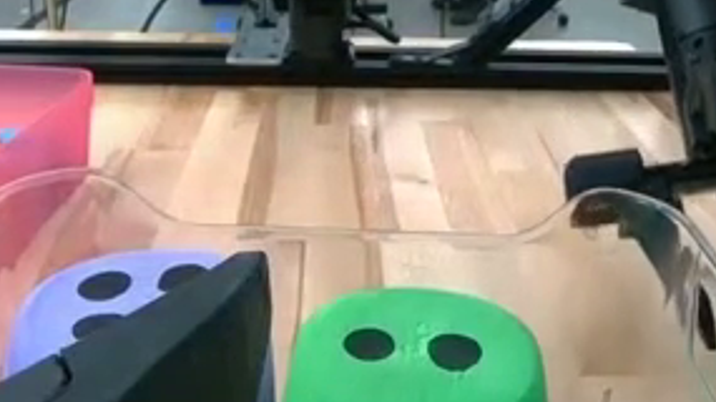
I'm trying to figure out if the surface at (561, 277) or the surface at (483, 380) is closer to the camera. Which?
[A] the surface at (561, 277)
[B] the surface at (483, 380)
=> [B] the surface at (483, 380)
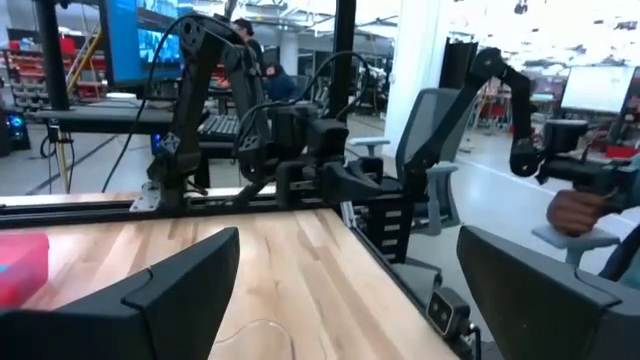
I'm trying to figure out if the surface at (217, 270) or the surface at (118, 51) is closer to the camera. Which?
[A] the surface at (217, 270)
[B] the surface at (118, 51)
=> [A] the surface at (217, 270)
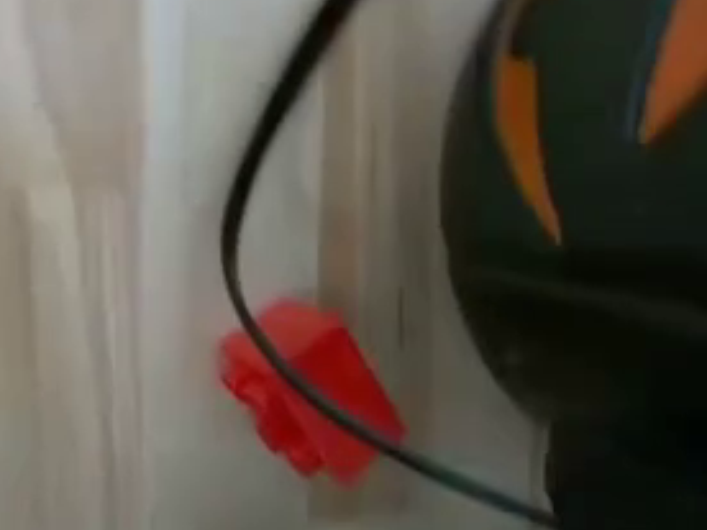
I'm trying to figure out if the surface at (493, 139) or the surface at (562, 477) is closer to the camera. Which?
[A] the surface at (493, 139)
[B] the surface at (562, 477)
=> [B] the surface at (562, 477)
